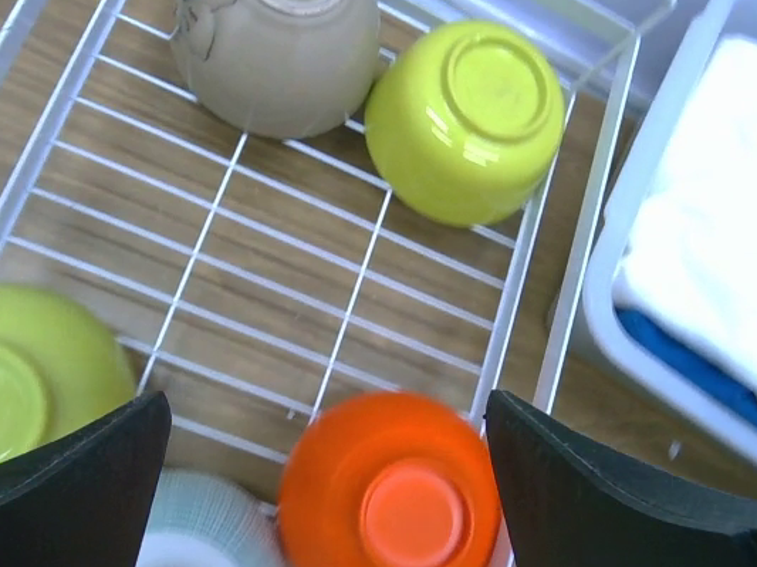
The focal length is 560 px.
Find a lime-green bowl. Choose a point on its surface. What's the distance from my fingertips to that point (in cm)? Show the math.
Where the fingertips would meet: pixel (324, 405), depth ≈ 14.9 cm
Lime-green bowl: pixel (465, 114), depth ≈ 27.3 cm
Forward = object depth - fingertip depth = 27.3 - 14.9 = 12.4 cm
Right of the fingertips ≈ 6.4 cm
Down from the fingertips ≈ -12.6 cm
Straight-line distance = sqrt(forward^2 + right^2 + down^2) = sqrt(12.4^2 + 6.4^2 + (-12.6)^2) = 18.8 cm
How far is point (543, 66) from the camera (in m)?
0.287
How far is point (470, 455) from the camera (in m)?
0.240
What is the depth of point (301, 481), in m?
0.249
